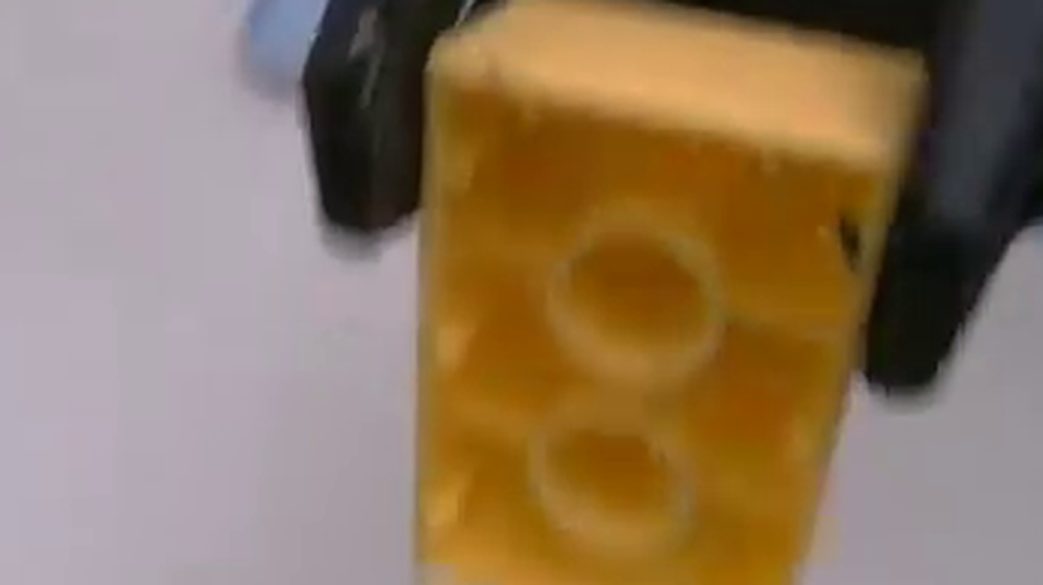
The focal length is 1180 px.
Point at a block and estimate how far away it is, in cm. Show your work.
Position in the image: (634, 345)
Edges: (424, 288), (848, 384)
Apparent span = √((848 - 424)² + (384 - 288)²) = 435 px
Real span ≈ 2.8 cm
Distance from the camera = focal length × real span / apparent span = 1180 × 2.8 / 435 = 7.6 cm
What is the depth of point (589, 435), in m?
0.078
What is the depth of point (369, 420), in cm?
38.5
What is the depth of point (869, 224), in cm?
6.6
